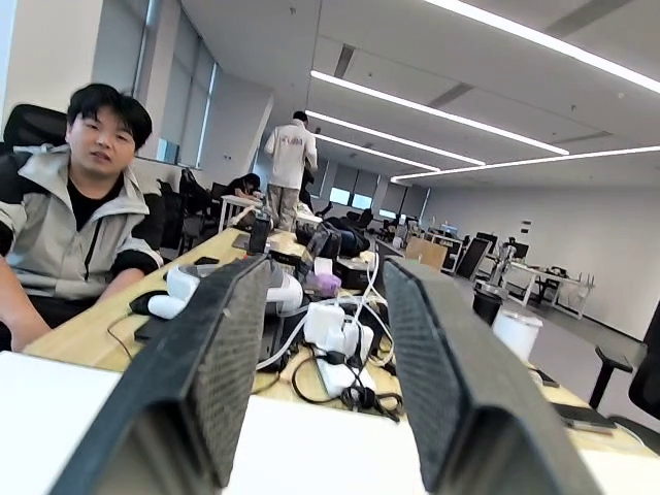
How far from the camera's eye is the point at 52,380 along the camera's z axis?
40.2 centimetres

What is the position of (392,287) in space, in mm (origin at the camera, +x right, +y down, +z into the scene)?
(18, 9, 89)

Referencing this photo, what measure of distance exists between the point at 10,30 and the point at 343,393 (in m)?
1.544

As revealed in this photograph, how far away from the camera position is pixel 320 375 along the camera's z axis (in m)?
0.593

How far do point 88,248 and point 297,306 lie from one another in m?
0.632

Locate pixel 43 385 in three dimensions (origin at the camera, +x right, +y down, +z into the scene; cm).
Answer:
(-35.6, 16.2, 38.9)

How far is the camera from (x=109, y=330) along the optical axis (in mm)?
550

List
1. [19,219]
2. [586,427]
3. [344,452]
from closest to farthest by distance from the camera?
[344,452] → [586,427] → [19,219]

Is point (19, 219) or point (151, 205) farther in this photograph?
point (151, 205)

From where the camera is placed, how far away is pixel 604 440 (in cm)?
62.4

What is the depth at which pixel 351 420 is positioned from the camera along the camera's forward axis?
1.586 feet

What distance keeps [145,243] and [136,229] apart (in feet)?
0.175

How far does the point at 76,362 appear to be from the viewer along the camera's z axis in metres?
0.453

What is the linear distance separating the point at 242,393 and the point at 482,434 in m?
0.051

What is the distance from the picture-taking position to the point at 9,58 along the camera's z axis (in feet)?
3.322

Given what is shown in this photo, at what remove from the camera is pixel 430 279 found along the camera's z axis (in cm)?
7.2

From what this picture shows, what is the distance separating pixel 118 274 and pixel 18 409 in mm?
639

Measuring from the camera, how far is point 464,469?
0.182 ft

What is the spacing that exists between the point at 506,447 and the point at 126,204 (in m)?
1.078

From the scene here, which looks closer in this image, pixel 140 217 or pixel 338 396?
pixel 338 396

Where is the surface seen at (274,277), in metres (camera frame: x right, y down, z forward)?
(-0.122, 0.049, 0.713)

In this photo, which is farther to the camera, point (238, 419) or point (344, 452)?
point (344, 452)

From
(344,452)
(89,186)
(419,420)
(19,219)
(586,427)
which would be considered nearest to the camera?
(419,420)
